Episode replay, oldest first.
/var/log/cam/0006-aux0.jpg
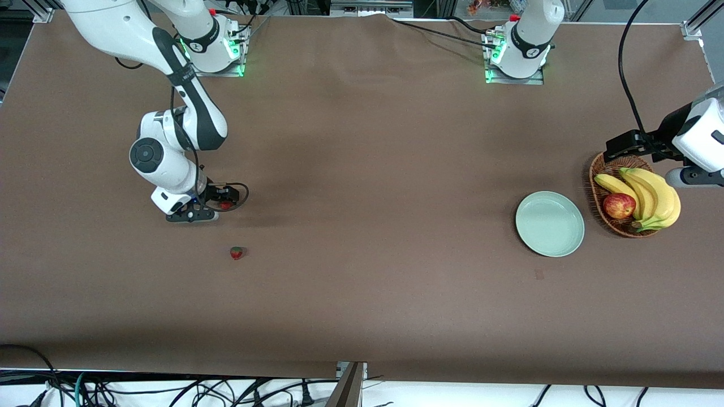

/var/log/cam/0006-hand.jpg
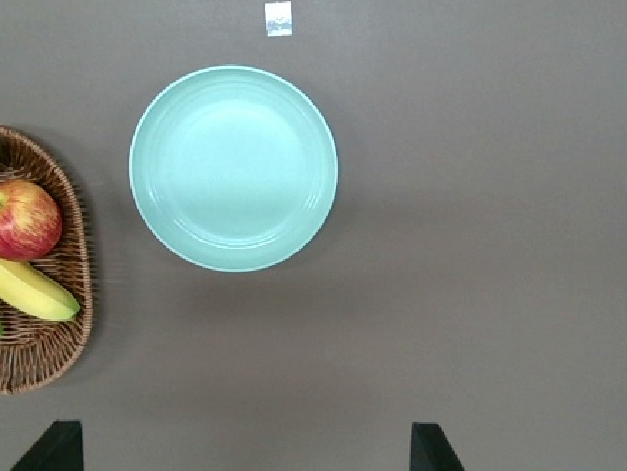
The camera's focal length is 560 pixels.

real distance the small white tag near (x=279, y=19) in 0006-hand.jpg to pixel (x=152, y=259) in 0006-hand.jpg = 27 cm
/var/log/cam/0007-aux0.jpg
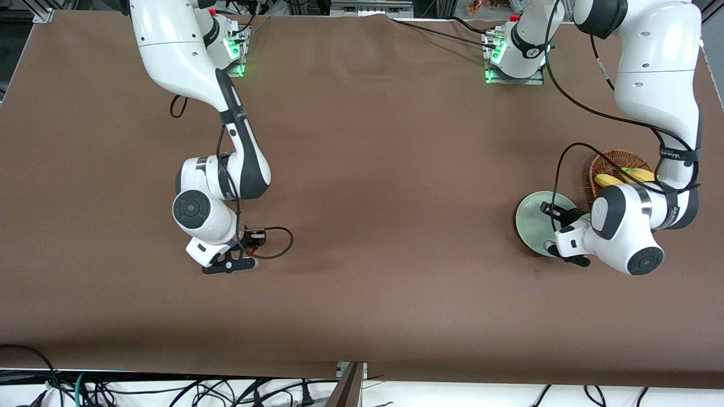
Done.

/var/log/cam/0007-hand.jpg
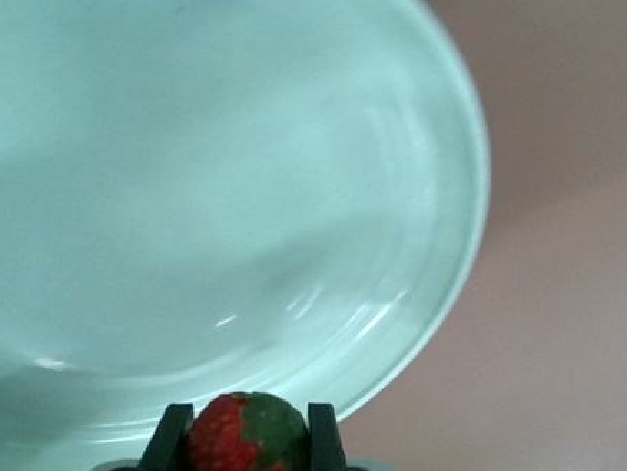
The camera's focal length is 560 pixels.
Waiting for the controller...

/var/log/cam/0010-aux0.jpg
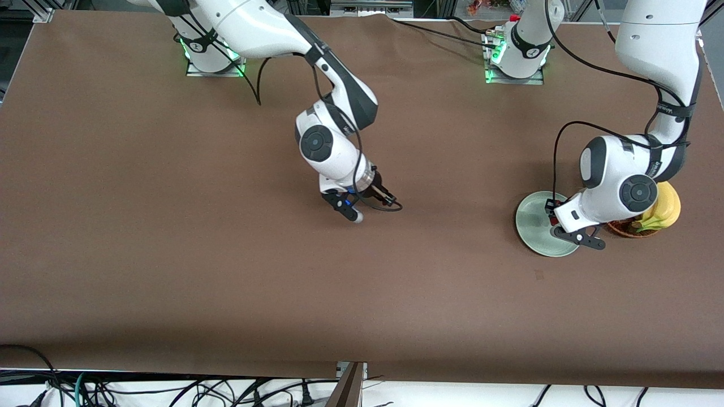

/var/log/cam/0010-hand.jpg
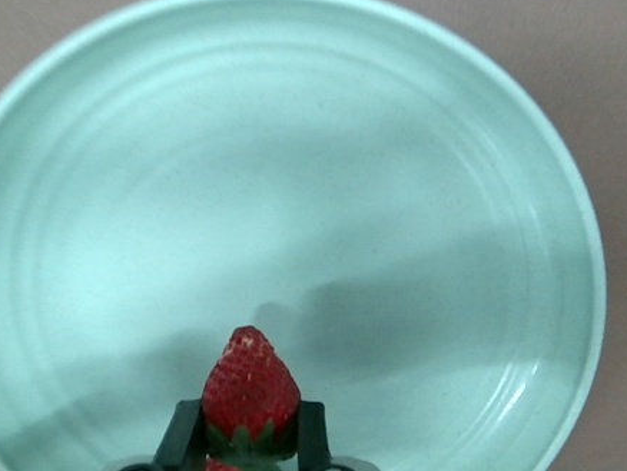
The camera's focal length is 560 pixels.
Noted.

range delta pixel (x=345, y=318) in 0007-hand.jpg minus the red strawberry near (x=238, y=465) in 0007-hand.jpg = 7 cm
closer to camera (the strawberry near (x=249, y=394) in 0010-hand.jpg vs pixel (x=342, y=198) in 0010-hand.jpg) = The strawberry near (x=249, y=394) in 0010-hand.jpg
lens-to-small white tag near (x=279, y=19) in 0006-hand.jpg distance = 51 cm
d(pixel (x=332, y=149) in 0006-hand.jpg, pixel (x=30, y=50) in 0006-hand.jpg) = 30 cm
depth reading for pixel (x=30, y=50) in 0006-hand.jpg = 51 cm
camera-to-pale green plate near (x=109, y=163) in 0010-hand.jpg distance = 17 cm
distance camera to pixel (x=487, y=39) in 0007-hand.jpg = 16 cm
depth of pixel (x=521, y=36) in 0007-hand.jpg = 16 cm
